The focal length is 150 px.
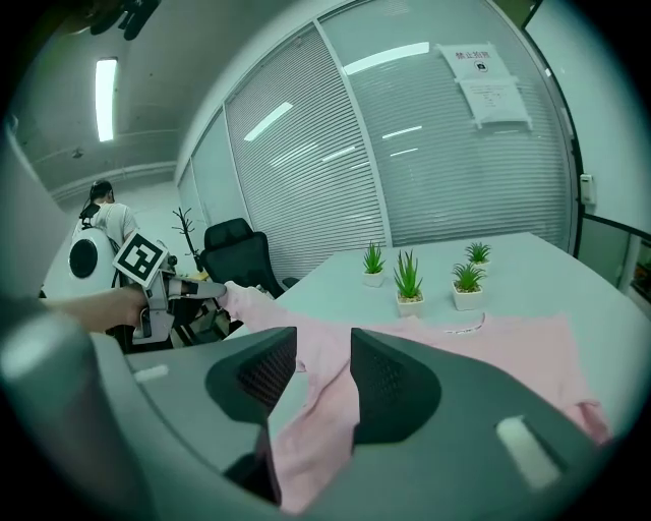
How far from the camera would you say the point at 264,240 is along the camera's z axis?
114.5cm

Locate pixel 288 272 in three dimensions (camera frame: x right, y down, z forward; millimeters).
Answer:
(-311, 141, 1258)

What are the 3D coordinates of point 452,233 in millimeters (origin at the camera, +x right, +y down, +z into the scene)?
(604, -104, 611)

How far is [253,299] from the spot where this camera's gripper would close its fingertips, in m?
0.21

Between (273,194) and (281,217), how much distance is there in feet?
0.58

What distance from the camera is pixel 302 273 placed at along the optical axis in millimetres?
1173

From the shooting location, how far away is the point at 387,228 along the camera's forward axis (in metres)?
0.75

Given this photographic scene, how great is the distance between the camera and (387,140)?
609 mm

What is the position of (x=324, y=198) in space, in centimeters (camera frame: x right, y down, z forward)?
(-0.4, -33.2, 87.5)

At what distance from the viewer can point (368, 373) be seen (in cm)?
7.5

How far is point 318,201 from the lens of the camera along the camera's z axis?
35.41 inches

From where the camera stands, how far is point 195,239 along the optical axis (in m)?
2.00

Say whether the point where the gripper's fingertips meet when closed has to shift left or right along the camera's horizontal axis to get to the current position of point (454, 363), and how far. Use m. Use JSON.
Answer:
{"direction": "right", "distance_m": 0.058}

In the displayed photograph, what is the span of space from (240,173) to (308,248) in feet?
3.03

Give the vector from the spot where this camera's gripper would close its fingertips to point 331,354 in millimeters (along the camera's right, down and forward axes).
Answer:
(16, 109, 120)

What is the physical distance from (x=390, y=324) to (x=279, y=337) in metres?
0.27

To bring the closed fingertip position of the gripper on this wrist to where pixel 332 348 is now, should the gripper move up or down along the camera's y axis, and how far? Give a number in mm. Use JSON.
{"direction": "down", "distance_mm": 106}

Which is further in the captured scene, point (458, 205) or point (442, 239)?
point (442, 239)

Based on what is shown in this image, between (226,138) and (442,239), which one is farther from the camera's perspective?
(226,138)

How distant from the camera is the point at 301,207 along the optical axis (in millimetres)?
972

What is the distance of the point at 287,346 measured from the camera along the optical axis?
3.41 inches

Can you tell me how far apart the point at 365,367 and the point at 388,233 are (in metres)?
0.77

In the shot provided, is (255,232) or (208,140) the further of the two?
(208,140)

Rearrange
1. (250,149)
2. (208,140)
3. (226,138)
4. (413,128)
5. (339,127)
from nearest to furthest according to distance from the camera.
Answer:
(413,128)
(339,127)
(250,149)
(226,138)
(208,140)

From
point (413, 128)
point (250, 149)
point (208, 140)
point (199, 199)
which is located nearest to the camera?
point (413, 128)

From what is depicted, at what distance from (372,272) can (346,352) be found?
252 millimetres

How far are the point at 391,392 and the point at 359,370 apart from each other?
0.03 metres
